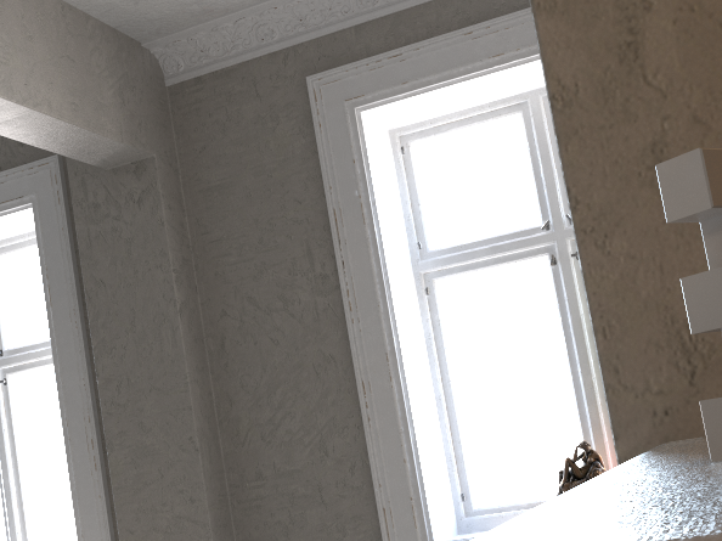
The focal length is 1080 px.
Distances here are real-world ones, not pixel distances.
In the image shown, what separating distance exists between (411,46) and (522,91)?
1.81 ft

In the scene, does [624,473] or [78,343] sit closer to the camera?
[624,473]

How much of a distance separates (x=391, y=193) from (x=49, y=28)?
63.1 inches

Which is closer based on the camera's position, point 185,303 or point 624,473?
point 624,473

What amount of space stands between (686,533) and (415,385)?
435 centimetres

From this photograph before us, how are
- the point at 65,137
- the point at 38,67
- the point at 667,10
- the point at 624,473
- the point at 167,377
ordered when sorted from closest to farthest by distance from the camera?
the point at 624,473
the point at 667,10
the point at 38,67
the point at 65,137
the point at 167,377

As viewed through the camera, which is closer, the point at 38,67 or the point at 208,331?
the point at 38,67

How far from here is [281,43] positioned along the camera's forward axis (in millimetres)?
4833

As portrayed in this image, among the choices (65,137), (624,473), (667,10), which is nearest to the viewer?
(624,473)

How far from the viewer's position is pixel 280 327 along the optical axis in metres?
4.71

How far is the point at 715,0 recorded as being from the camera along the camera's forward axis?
2.89 ft

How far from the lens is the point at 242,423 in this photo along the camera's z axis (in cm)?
473

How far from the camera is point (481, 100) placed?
4805 millimetres

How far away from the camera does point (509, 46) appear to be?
4.44m

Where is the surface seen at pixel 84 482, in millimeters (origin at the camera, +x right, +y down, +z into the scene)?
(-1297, 990, 4957)

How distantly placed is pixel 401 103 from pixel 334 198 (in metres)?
0.49

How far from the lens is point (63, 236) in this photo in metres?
5.12

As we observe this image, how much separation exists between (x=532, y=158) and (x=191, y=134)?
155 cm

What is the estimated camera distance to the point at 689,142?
88cm

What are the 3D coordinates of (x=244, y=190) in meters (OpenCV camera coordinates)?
(-0.52, -0.36, 4.84)

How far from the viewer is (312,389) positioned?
4623 mm

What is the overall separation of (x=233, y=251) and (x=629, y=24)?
401 centimetres

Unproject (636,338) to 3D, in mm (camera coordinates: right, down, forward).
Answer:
(222, 55, 874)
